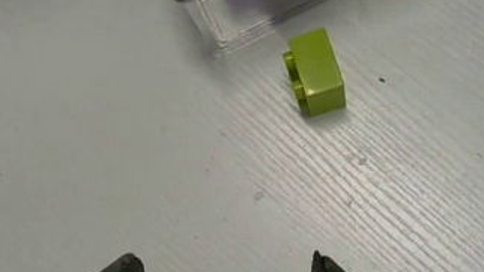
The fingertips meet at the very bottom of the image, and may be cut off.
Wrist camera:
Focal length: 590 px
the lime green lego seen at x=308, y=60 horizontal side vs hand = right
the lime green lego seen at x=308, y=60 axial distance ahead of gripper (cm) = 15.3
